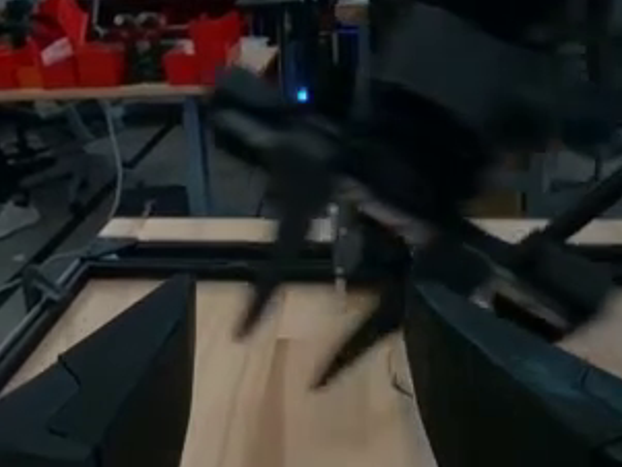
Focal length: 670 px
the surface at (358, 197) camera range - 1 ft
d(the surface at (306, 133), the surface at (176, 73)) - 7 ft
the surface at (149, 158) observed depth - 12 ft
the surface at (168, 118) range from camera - 15 ft
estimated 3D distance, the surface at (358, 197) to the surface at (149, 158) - 12 ft
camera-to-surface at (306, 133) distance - 1 ft
